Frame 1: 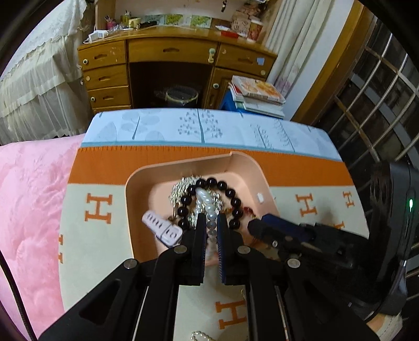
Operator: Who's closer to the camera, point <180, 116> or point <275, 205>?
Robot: point <275, 205>
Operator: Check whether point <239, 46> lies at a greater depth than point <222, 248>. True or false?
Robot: true
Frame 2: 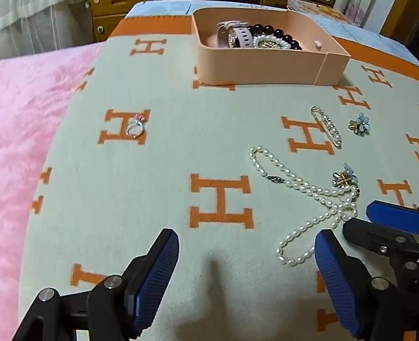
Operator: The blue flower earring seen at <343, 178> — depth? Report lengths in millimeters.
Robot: 193 millimetres
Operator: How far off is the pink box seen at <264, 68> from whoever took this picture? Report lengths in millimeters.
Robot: 243 millimetres
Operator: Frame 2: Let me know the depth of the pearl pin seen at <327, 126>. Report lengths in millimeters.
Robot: 230 millimetres
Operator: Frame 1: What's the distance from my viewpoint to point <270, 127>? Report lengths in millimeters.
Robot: 353 millimetres
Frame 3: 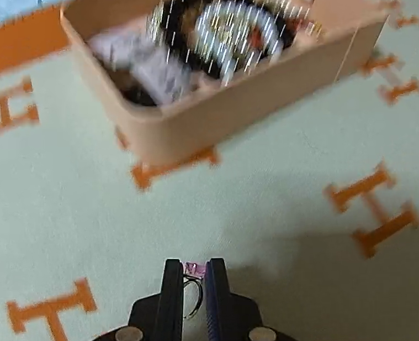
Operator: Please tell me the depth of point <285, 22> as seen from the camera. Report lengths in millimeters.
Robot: 212 millimetres
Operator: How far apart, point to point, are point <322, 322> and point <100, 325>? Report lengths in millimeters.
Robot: 103 millimetres
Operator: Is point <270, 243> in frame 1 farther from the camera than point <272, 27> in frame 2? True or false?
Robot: false
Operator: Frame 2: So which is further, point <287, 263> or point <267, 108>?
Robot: point <267, 108>
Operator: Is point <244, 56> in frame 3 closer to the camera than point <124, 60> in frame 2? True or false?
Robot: true
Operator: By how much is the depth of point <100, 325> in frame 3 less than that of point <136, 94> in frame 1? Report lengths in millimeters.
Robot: 790 millimetres
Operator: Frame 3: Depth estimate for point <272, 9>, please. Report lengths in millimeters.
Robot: 219 millimetres
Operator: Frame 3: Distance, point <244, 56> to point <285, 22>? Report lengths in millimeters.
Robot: 48 millimetres
